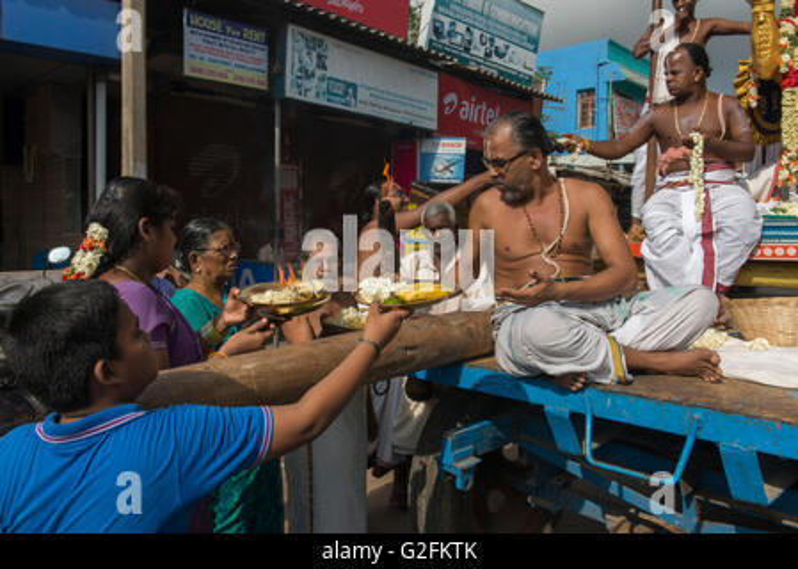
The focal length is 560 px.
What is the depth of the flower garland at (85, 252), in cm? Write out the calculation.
Edges: (99, 223), (68, 280)
Actual size ≈ 21.4 cm
Size in the image = √((99 − 68)² + (280 − 223)²) = 65 px
Distance from the camera = focal length × actual size ÷ size in the image = 560 × 21.4 ÷ 65 = 184.4 cm
